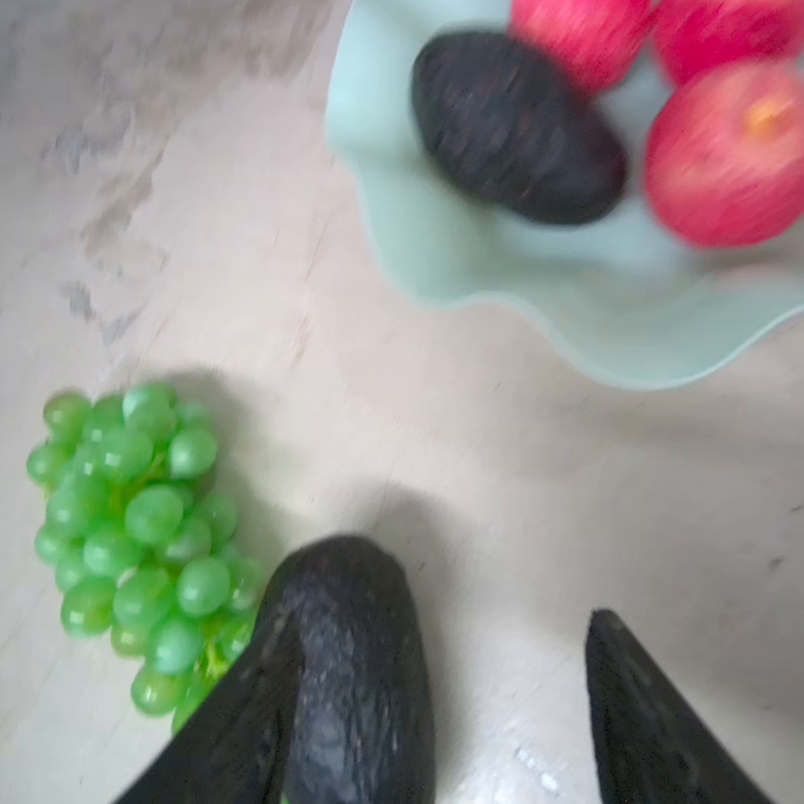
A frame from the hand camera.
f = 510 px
What is the length of the dark avocado @ <519, 140> at its widest or tallest, whichever is longer? No need to be exact.
Approximately 9 cm.

Please tell me the depth of the dark avocado @ <519, 140> as seen from the camera. No need to be exact.
Approximately 18 cm.

